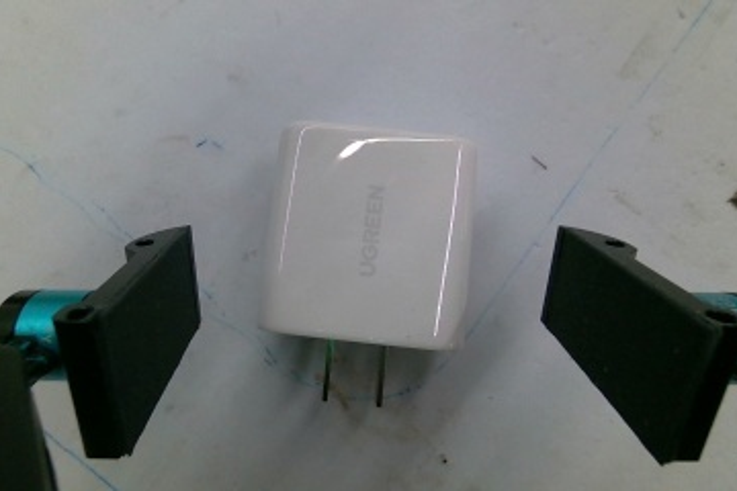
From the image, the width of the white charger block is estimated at 2 in.
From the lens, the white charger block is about 4 in away.
